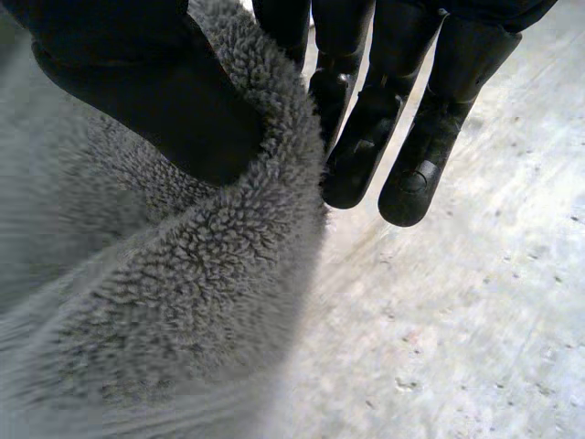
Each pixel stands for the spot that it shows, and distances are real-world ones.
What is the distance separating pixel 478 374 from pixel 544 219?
10.98 inches

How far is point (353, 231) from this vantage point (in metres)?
0.600

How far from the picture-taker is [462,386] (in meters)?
0.456

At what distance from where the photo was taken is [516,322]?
49.0cm

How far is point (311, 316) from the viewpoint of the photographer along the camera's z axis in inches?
21.05

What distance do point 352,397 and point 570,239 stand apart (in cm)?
41.1

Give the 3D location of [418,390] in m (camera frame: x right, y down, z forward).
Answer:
(0.166, 0.224, 0.461)

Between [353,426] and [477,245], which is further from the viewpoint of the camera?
[477,245]

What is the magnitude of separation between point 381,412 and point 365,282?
177 millimetres

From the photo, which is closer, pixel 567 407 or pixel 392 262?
pixel 567 407

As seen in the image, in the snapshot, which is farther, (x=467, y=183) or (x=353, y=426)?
(x=467, y=183)

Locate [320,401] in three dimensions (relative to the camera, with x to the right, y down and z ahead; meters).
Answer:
(0.041, 0.243, 0.469)

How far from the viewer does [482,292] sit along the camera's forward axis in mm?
520

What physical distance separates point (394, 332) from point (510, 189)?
0.326 meters

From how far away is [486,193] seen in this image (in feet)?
1.998

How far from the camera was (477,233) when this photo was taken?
0.571 m

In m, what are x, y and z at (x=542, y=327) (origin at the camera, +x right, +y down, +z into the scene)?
(0.343, 0.151, 0.482)

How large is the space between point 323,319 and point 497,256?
0.933 ft

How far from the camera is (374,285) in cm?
54.6

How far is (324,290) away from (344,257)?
0.207 feet

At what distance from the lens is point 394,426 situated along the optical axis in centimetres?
44.3
